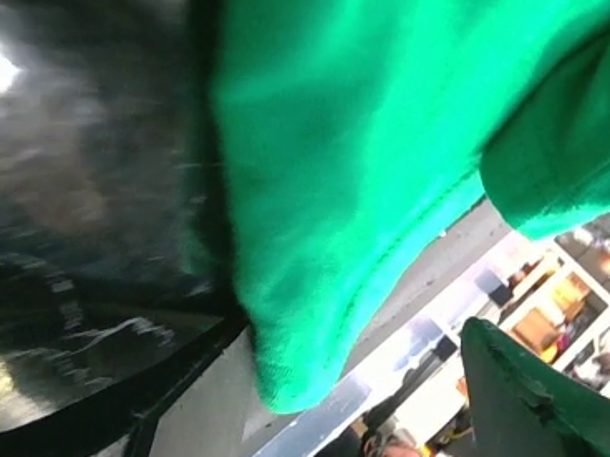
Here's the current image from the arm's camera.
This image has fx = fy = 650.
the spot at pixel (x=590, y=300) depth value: 3.834 m
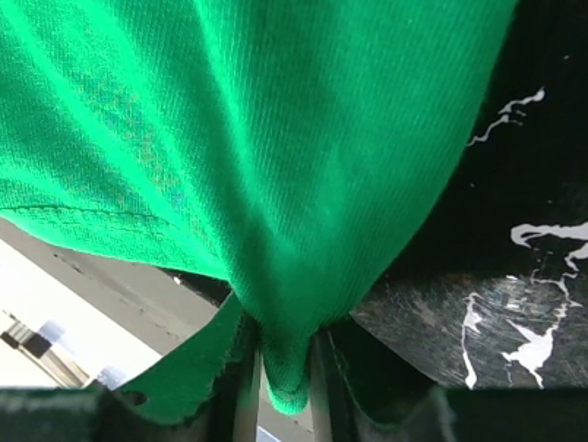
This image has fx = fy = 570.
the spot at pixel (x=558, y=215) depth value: 0.085 m
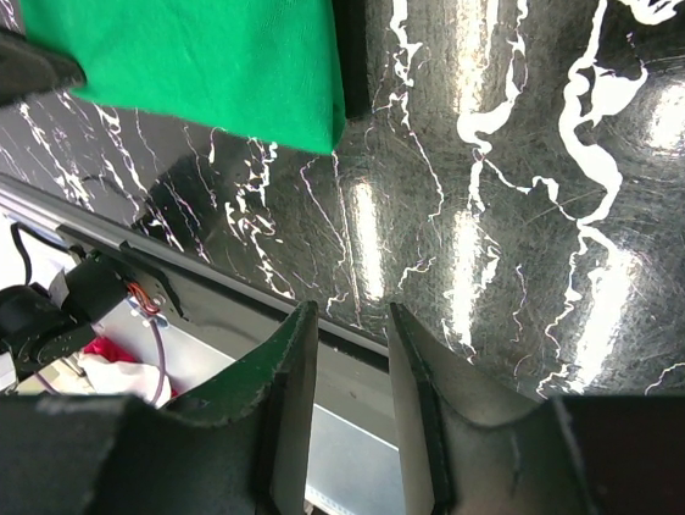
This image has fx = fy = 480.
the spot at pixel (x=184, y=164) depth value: 0.338 m
